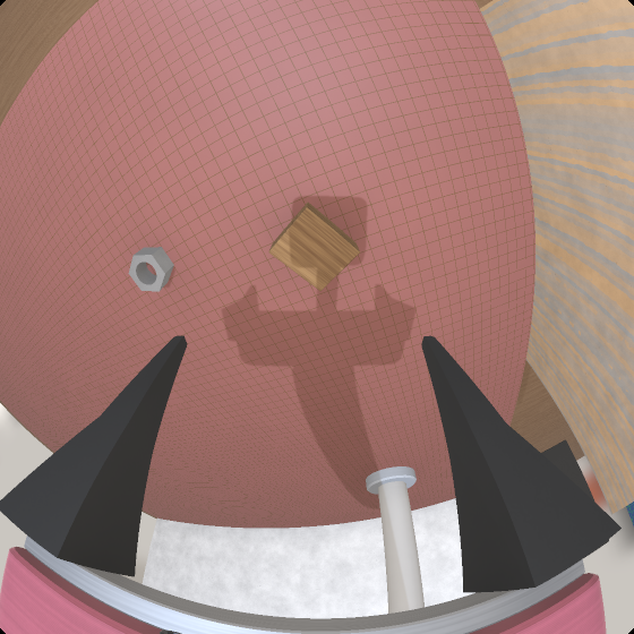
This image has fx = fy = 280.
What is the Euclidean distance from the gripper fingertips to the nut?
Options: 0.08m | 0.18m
0.18m
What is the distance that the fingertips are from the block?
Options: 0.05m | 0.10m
0.10m
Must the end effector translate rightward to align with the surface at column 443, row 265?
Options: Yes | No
Yes
